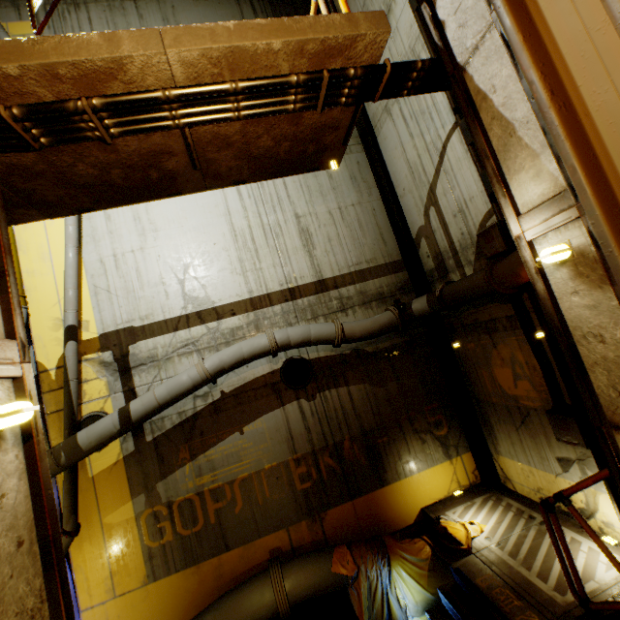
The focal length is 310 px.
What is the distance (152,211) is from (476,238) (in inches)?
305

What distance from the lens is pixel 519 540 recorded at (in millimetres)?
5750

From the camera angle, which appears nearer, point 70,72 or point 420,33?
point 70,72

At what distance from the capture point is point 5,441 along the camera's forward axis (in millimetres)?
1563

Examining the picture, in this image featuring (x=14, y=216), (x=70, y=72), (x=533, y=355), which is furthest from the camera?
(x=533, y=355)

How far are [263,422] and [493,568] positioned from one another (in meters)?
5.08

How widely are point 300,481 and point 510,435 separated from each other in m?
4.87

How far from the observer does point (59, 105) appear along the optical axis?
8.42 feet

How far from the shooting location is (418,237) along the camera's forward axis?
26.9 ft

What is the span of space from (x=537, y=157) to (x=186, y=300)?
288 inches

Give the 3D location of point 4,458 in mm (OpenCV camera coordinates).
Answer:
(-1510, 735, 1531)

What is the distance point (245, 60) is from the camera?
2703mm

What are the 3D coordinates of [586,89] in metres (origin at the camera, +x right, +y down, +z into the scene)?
(1.59, -1.27, 1.78)

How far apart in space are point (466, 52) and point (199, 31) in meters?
2.18

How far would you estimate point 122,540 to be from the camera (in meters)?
6.62

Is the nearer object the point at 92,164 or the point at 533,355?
the point at 92,164

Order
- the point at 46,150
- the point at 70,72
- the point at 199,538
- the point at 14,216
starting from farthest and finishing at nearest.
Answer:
the point at 199,538, the point at 14,216, the point at 46,150, the point at 70,72

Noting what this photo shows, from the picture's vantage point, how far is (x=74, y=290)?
6941 millimetres

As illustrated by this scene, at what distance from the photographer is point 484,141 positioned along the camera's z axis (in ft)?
8.27

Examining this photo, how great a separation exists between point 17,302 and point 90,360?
642 cm

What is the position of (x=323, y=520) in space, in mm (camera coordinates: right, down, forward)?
(308, 4954, 7289)

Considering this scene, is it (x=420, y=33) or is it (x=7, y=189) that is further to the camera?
(x=420, y=33)

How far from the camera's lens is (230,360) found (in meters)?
6.46
